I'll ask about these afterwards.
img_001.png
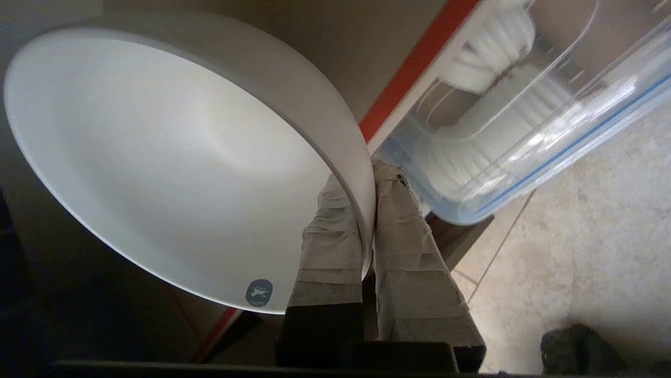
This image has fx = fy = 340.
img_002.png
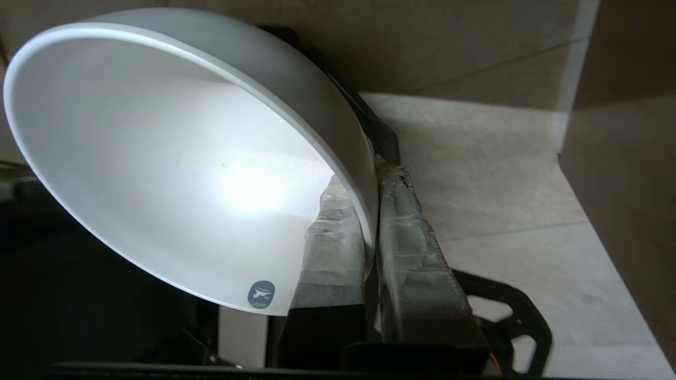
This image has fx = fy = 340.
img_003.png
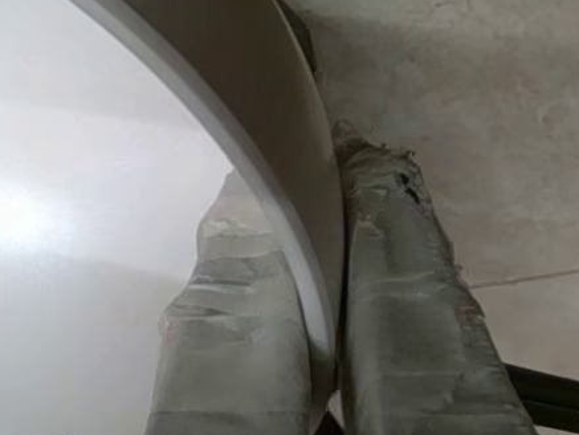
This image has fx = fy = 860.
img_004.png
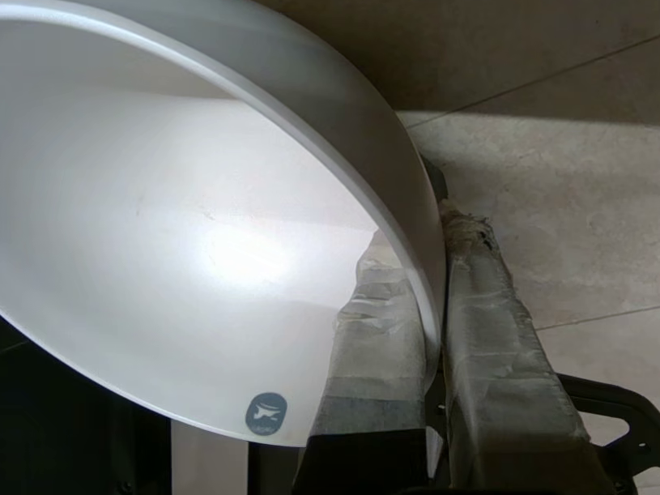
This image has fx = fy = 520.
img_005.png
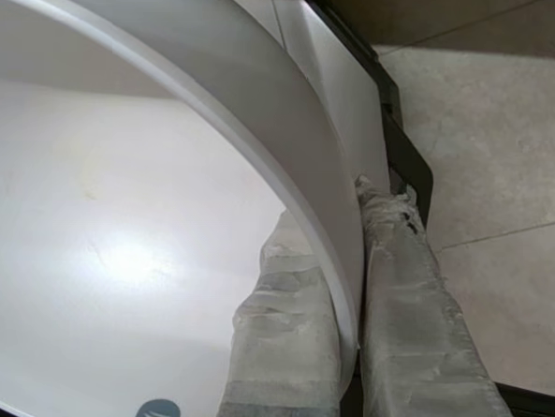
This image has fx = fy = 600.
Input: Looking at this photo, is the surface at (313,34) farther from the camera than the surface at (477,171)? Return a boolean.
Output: False
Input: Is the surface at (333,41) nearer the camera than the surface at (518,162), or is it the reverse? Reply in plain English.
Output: The nearer one is the surface at (333,41).
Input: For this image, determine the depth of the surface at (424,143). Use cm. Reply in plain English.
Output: Maybe 94 centimeters.
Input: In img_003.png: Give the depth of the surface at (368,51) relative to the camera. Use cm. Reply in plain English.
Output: About 66 centimeters.
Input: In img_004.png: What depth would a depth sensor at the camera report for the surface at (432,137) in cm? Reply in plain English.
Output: Approximately 65 centimeters.
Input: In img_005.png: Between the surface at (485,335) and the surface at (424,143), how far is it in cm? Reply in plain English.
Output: 37 centimeters or so.
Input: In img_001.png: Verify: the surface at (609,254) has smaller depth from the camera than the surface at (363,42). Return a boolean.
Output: False
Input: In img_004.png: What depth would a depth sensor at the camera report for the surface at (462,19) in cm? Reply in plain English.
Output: Close to 58 centimeters.
